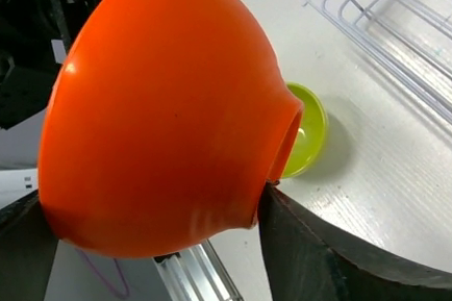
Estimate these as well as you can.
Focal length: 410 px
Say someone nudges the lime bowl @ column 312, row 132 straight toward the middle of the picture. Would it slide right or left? left
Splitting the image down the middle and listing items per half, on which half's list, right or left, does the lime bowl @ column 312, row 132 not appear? left
